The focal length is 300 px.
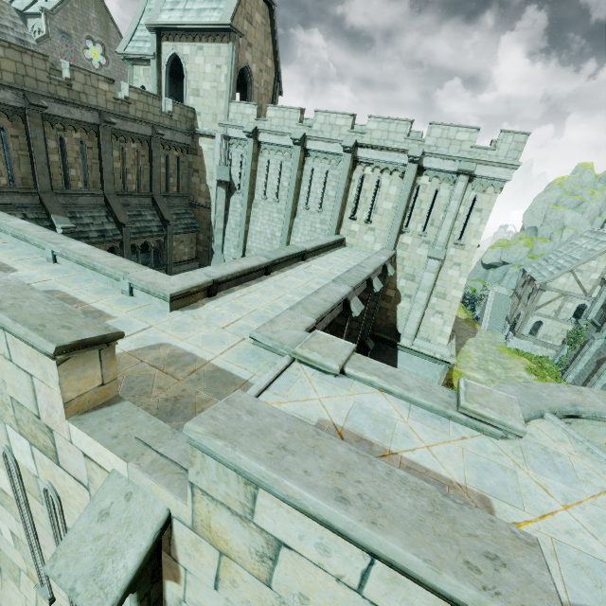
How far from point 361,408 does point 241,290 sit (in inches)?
231

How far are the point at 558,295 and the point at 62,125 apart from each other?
4092 cm

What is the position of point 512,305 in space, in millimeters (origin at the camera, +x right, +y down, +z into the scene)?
(26087, 294, 37688)

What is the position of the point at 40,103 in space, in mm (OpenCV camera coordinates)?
(-11395, -8644, 13141)

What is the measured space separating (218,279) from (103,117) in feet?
44.8

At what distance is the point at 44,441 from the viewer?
353cm

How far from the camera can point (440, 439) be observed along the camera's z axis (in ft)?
15.4

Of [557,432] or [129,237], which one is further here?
[129,237]

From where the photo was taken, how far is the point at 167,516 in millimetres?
2686

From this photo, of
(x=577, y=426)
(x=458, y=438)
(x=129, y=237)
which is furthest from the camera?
(x=129, y=237)

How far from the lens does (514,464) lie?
4484 mm

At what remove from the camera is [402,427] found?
479cm

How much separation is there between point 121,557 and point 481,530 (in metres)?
2.82

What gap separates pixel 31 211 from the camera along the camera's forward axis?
14.4 meters

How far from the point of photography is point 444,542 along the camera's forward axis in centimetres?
177

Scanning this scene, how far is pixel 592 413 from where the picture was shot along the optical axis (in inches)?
237

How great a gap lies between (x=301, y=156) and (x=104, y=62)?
170 feet

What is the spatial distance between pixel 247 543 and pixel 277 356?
3996mm

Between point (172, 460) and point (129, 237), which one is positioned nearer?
point (172, 460)

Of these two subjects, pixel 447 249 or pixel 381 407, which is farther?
pixel 447 249

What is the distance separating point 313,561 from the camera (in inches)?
80.5

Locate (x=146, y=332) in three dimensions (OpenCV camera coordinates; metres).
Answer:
(-3.40, 0.65, 6.58)

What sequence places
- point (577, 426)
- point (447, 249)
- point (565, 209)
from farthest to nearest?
point (565, 209), point (447, 249), point (577, 426)
